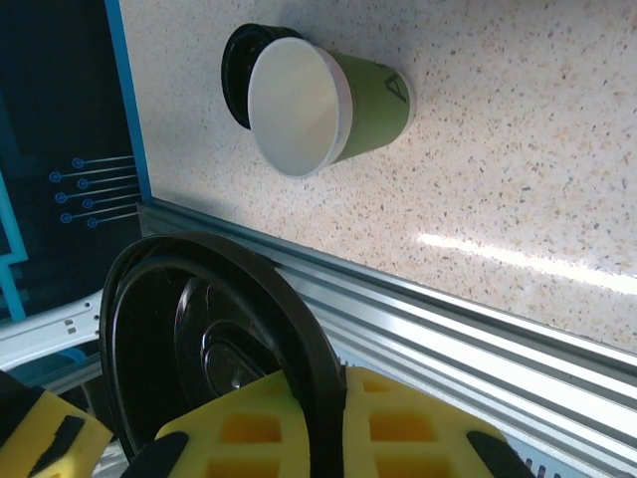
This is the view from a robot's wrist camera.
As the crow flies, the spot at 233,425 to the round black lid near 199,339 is 0.057 metres.
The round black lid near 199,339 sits 0.121 metres from the camera.
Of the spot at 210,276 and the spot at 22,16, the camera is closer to the spot at 210,276.
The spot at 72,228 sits 0.695 metres from the camera.
